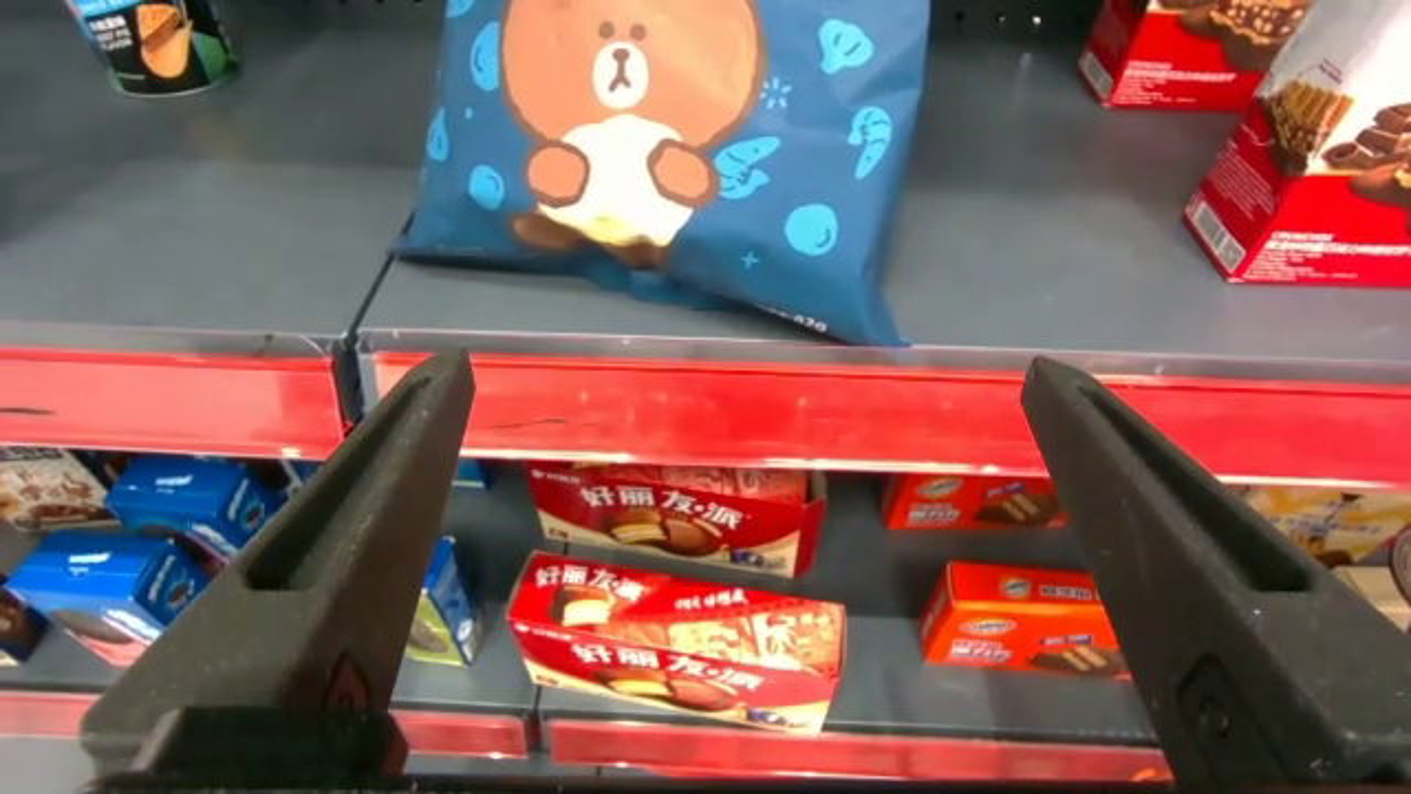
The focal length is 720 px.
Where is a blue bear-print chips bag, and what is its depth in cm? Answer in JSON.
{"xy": [669, 135], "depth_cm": 21.0}
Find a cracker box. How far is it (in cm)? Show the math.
Pixel: (702, 649)
Endpoints: (507, 615), (838, 672)
Apparent size = sqrt((838 - 507)**2 + (672 - 615)**2) = 336 px
Actual size ~ 22.6 cm
Distance = focal length * actual size / apparent size = 720 * 22.6 / 336 = 48.4 cm
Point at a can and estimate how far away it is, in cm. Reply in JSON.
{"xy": [159, 40], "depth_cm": 36.5}
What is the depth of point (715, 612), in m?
0.491
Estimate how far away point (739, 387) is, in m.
0.251
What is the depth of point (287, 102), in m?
0.381
